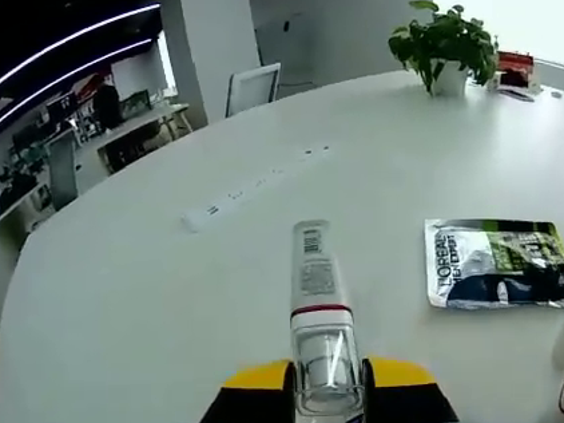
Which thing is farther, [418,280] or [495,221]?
[495,221]

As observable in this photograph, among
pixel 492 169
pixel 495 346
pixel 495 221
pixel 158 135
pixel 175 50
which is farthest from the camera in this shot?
pixel 158 135

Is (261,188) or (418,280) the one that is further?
(261,188)

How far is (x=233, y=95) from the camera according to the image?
99.7cm

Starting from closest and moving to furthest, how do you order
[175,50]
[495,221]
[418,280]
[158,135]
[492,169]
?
1. [418,280]
2. [495,221]
3. [492,169]
4. [175,50]
5. [158,135]

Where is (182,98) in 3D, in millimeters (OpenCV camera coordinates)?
(-1072, -1174, 2669)

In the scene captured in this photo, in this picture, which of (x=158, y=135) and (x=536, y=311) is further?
(x=158, y=135)

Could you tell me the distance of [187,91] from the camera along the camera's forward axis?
2525 mm

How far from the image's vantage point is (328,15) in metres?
2.345

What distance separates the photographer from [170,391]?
17.4cm

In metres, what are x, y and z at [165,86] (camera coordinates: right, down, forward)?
(-2.552, -2.627, 5.213)

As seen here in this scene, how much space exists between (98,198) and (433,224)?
0.734 metres

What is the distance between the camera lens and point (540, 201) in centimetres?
23.9

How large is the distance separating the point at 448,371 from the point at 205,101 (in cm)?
269.4

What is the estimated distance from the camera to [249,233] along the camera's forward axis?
0.321m

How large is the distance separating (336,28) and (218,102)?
1365 millimetres

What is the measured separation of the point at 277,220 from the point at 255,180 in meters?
0.130

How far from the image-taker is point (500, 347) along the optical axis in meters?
0.133

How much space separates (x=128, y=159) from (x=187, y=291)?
10.252 ft

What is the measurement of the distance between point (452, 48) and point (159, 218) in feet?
2.804

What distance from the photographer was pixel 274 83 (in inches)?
51.24

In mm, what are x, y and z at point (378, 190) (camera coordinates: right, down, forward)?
(119, -27, 334)

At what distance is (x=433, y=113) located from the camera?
1.916ft
